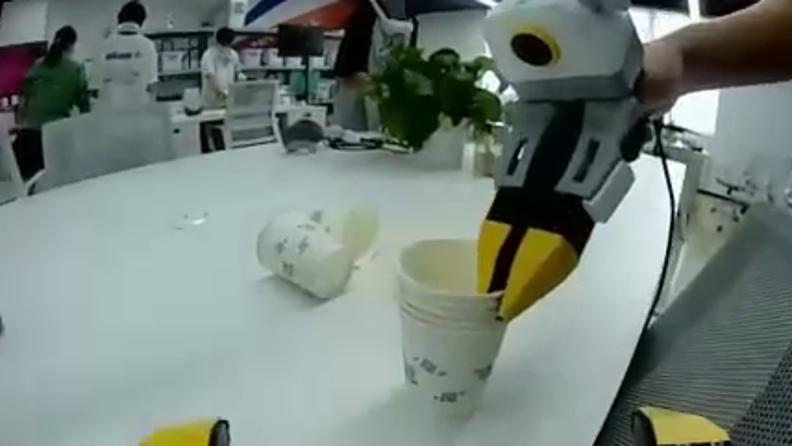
> Of the plant or the white paper cup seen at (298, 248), which one would someone be wrong to call the one on the right in this photo?
a: the white paper cup
b: the plant
a
> Assuming they are the same real size, which would fill more of this camera's frame, the plant or the white paper cup?
a: the plant
b: the white paper cup
b
> Towing the white paper cup and the plant away from the lens together, is the plant the trailing one?
a: yes
b: no
b
> If the white paper cup's image x-coordinate (increasing rightward) were mistakenly reported using the plant's, would the value be too large or too small?
a: too large
b: too small
a
> Reading the image line by line, starting at the top like a page of text, which of the white paper cup or the plant comes earlier?
a: the plant
b: the white paper cup
a
